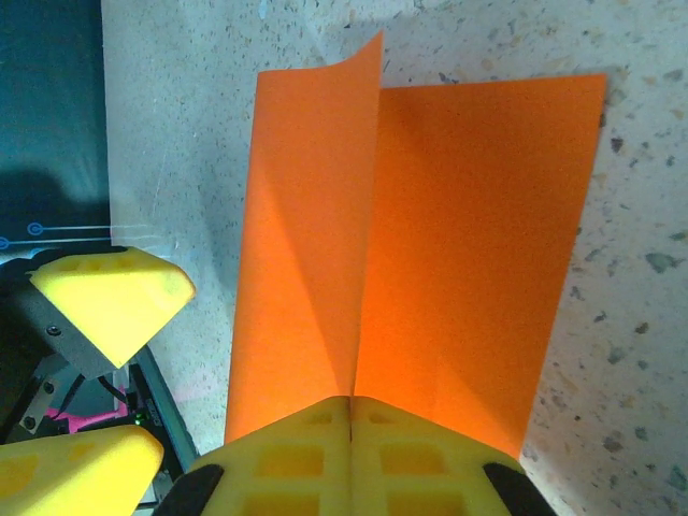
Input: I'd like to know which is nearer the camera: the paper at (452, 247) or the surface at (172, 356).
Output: paper at (452, 247)
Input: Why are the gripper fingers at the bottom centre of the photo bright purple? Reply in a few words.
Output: They aren't purple; they're yellow.
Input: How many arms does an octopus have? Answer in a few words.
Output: Eight arms
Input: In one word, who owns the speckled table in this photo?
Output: Unknown
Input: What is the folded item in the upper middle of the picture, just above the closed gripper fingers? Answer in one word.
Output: Paper
